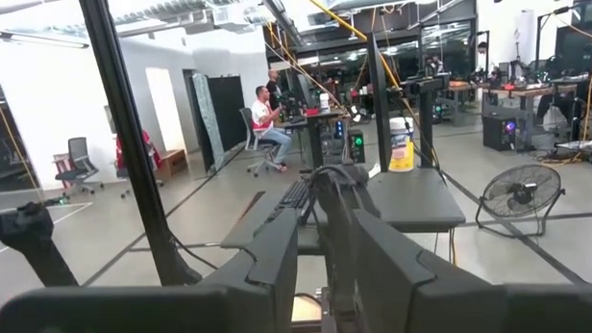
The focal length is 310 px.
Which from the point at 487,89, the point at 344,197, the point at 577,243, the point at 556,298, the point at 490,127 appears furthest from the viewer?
the point at 487,89

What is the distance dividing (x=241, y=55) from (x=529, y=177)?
4909mm

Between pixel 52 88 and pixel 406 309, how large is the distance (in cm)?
630.9

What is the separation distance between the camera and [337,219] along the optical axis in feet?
1.837

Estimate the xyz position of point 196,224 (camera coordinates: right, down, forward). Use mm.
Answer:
(-1139, 667, 3550)

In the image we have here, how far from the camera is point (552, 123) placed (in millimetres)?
4164

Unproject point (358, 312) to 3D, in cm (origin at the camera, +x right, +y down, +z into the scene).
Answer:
(13.2, 30.5, 64.4)

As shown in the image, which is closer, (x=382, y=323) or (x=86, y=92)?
(x=382, y=323)

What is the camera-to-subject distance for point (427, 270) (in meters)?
0.063

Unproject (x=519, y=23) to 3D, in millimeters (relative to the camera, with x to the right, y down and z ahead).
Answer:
(3453, -2203, 4762)

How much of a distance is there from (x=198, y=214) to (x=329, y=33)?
3891mm

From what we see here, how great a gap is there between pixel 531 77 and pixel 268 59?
4262 millimetres

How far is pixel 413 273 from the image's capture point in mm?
64

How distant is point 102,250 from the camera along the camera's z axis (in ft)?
10.502

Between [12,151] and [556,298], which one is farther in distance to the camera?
[12,151]

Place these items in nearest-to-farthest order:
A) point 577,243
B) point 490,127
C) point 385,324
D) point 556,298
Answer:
point 556,298
point 385,324
point 577,243
point 490,127

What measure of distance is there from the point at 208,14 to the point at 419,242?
4.765 m

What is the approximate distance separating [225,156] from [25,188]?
3138 mm

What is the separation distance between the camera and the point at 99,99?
520.9 cm

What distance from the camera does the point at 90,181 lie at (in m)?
5.341

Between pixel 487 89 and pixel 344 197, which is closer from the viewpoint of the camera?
pixel 344 197

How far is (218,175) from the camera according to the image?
17.532ft

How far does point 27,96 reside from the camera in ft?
15.596
